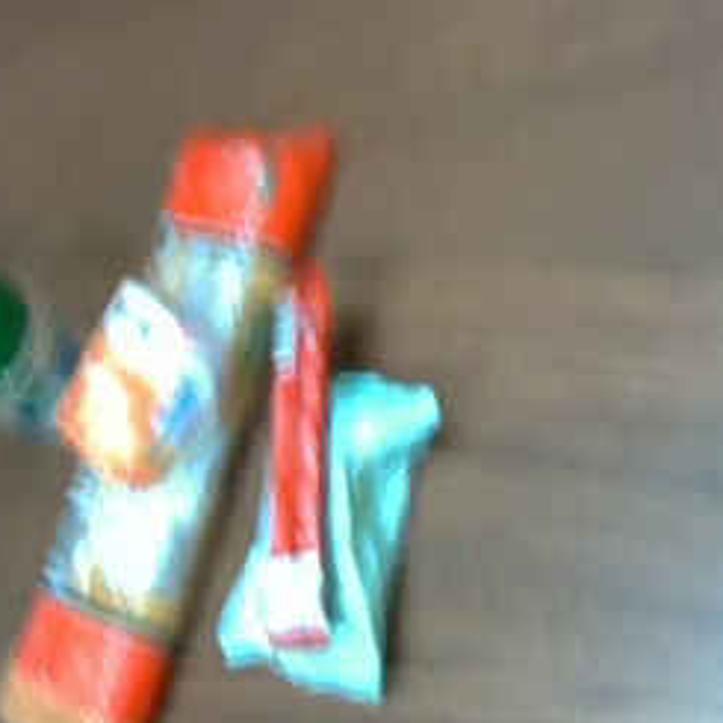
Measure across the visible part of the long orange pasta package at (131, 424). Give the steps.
Physical size ≈ 7.6 cm
Opposite edges: (64, 403), (230, 456)
Size in the image = √((230 - 64)² + (456 - 403)²) = 174 px
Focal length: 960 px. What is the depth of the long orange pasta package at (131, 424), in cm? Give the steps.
Depth = focal length · physical size / size in the image = 960 · 7.6 / 174 = 41.9 cm
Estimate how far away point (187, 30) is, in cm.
54.4
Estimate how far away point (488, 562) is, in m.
0.376
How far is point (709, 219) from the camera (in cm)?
36.5
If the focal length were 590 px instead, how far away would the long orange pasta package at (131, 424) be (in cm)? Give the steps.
Depth = focal length · physical size / size in the image = 590 · 7.6 / 174 = 25.8 cm
